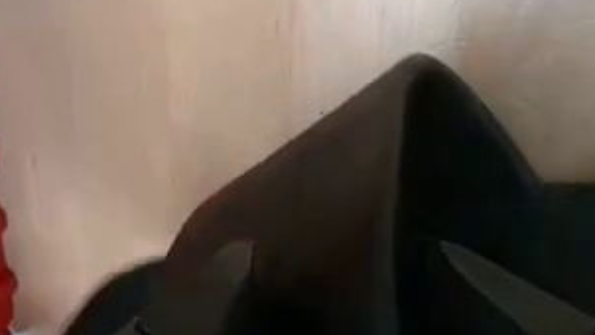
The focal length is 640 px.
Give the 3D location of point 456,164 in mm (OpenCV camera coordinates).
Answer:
(36, -1, 148)

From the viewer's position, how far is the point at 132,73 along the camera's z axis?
21.6 cm

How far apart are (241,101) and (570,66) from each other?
0.094 m

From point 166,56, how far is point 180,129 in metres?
0.025

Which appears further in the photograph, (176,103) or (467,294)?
(176,103)

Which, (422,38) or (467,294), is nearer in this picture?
(467,294)

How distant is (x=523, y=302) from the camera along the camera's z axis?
82 millimetres

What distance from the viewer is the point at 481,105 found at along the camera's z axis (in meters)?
0.159

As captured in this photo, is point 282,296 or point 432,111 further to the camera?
point 432,111

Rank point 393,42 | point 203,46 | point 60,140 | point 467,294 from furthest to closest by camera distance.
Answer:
point 60,140
point 203,46
point 393,42
point 467,294

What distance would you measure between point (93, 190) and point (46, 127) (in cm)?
3.2

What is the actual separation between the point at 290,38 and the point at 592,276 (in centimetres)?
9.9

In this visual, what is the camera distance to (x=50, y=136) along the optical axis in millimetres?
247

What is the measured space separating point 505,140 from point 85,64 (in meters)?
0.147

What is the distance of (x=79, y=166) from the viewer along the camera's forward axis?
0.244 m

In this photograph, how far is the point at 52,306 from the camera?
282mm

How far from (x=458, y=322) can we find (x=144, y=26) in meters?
0.153

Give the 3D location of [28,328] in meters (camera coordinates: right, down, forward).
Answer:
(-0.128, 0.076, 0.298)

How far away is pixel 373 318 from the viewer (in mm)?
88

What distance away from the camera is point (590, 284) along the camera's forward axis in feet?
0.490

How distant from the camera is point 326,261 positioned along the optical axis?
0.100 m

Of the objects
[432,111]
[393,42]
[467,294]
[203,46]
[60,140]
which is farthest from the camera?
[60,140]

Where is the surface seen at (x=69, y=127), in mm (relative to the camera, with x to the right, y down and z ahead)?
(-87, -15, 240)
